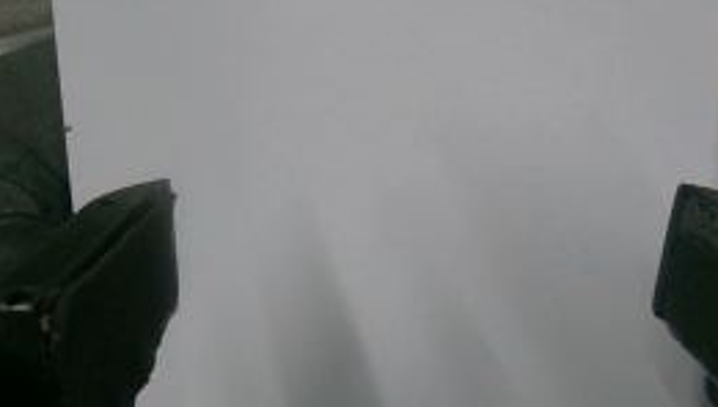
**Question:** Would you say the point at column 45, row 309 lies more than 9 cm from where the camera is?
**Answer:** nope

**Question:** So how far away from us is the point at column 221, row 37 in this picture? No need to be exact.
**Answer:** 23 cm, roughly.

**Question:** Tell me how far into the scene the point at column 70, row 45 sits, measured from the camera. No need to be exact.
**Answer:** Somewhere near 24 cm.

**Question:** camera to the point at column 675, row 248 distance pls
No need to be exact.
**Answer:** Somewhere near 9 cm.

